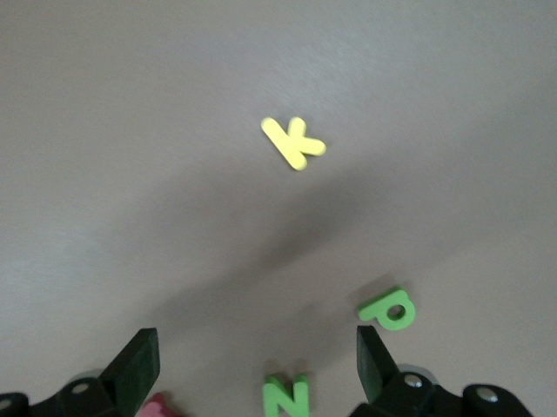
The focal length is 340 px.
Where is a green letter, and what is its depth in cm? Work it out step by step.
Location: (294, 404)
Opposite edges: (264, 397), (308, 395)
Apparent span = sqrt((308 - 264)**2 + (397 - 395)**2) = 44 px
Real span ~ 2.9 cm
Distance from the camera = focal length * real span / apparent span = 340 * 2.9 / 44 = 22.4 cm
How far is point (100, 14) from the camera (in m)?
0.183
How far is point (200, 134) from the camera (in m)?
0.194
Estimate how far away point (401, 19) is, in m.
0.181
